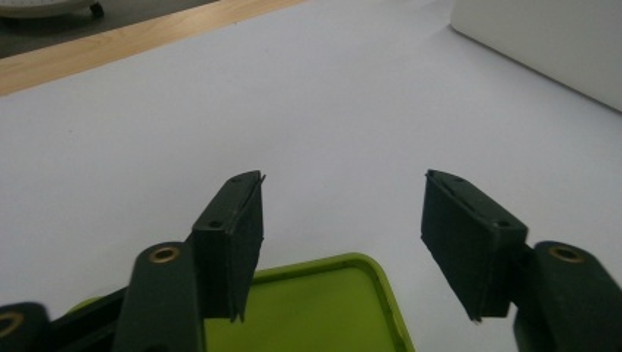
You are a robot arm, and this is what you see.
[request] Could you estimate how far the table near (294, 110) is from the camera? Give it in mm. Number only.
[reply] 253
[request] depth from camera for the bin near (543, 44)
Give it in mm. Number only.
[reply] 286
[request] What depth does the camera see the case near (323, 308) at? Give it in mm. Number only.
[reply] 159
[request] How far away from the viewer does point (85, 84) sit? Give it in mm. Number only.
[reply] 259
